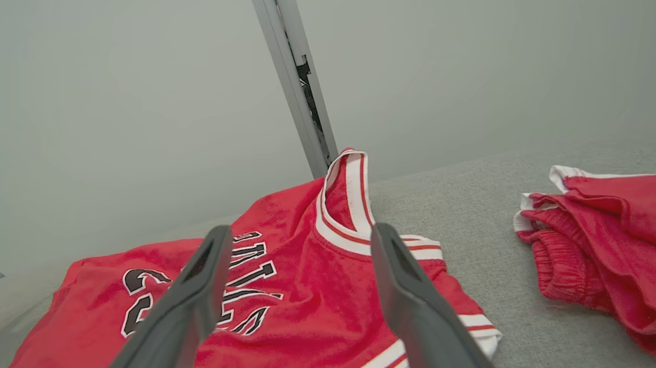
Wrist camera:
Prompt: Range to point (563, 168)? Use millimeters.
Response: 242mm.

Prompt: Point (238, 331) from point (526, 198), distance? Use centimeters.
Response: 24.1cm.

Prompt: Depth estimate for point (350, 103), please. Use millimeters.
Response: 672mm.

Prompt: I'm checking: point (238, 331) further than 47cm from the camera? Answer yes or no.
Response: No.

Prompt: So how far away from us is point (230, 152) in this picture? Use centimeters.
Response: 70.5cm.

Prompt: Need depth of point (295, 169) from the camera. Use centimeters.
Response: 72.4cm.

